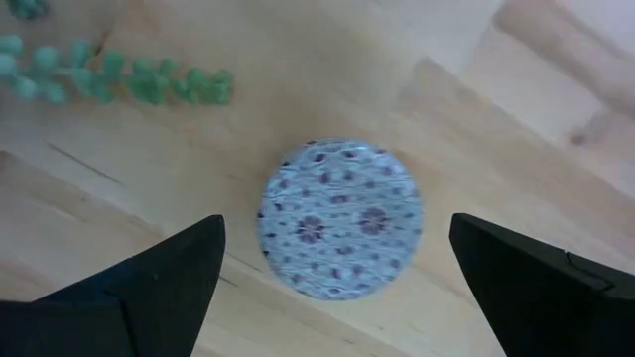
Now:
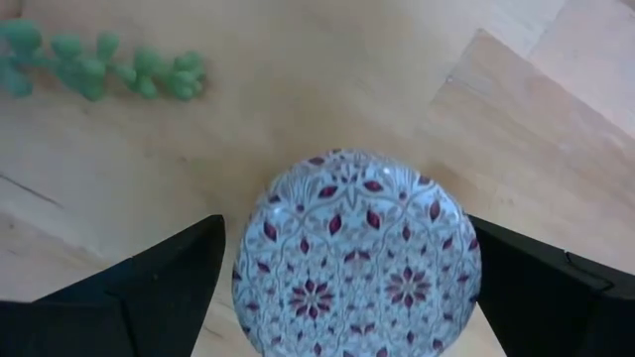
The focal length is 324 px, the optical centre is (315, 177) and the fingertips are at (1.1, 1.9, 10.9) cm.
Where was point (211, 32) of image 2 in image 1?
[239, 57]
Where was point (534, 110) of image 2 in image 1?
[465, 113]
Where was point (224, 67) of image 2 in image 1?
[247, 82]
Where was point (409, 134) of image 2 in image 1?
[378, 129]
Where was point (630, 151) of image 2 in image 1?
[536, 143]
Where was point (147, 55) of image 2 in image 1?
[196, 72]
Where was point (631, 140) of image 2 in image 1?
[538, 134]
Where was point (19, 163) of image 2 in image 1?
[96, 153]
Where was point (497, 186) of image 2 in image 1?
[445, 169]
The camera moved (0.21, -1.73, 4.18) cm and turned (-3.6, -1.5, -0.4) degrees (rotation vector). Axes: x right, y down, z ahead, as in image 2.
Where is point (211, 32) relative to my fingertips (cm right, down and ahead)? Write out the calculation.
Same point in image 1: (239, 57)
Lens distortion: small
With the camera's turn undone = (239, 57) rotated by (3.6, 1.5, 0.4) degrees = (247, 34)
Disparity in x = 247 − 211 = 36 px
Pixels from centre = 247 − 315 = -68 px
Depth = (focal length × move right − pixels from centre × move ahead) / disparity = (324 × 0.21 − (-68) × 4.18) / 36 = (68.04 − (-284.24)) / 36 = 352.28 / 36 = 9.8 cm
Right of the camera = (x − centre x) × depth / focal length = (211 − 315) × 9.8 / 324 = -3.1 cm
Down from the camera = (y − centre y) × depth / focal length = (32 − 177) × 9.8 / 324 = -4.4 cm
Offset = (right, down, depth) − fingertips = (-3.1, -4.4, 9.8) − (1.1, 1.9, 10.9) = (-4.2, -6.3, -1.1) cm
Between the fingers? no
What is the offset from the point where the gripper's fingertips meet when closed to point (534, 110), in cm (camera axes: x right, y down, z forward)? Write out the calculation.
Same point in image 1: (465, 113)
Lens distortion: small
With the camera's turn undone = (465, 113) rotated by (3.6, 1.5, 0.4) degrees = (478, 92)
Disparity in x = 478 − 534 = -56 px
Pixels from centre = 478 − 315 = 163 px
Depth = (focal length × move right − pixels from centre × move ahead) / disparity = (324 × 0.21 − 163 × 4.18) / (-56) = (68.04 − 681.34) / (-56) = -613.3 / (-56) = 11.0 cm
Right of the camera = (x − centre x) × depth / focal length = (534 − 315) × 11.0 / 324 = 7.4 cm
Down from the camera = (y − centre y) × depth / focal length = (110 − 177) × 11.0 / 324 = -2.3 cm
Offset = (right, down, depth) − fingertips = (7.4, -2.3, 11.0) − (1.1, 1.9, 10.9) = (6.3, -4.2, 0.1) cm
Between the fingers? no
